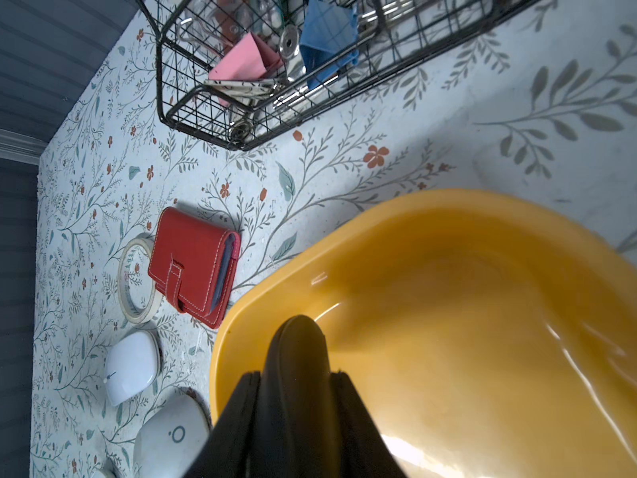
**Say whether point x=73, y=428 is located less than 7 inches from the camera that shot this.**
no

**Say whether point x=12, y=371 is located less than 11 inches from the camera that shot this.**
no

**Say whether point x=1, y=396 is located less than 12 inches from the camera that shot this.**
no

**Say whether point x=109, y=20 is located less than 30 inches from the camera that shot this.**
yes

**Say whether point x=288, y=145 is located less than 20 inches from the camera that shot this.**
yes

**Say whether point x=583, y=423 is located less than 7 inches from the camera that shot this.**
yes

